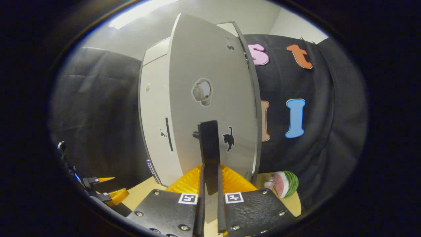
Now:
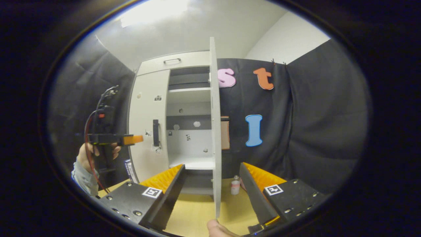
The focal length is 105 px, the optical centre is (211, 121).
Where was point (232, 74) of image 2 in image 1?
[262, 50]
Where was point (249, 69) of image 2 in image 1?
[280, 45]
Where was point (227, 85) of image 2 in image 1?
[260, 62]
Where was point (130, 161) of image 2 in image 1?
[150, 161]
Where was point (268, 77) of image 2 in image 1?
[304, 55]
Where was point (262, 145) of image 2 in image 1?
[303, 137]
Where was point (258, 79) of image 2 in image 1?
[294, 56]
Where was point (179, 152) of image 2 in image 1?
hidden
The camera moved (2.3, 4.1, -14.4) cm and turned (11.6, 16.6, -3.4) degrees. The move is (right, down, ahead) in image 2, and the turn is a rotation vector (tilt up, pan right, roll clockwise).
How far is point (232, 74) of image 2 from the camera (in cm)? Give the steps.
Same point in image 1: (262, 50)
Lens distortion: too large to triangulate
Depth ≈ 79.3 cm
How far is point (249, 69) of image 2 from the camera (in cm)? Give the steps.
Same point in image 1: (280, 45)
Lens distortion: too large to triangulate
Depth ≈ 76.8 cm
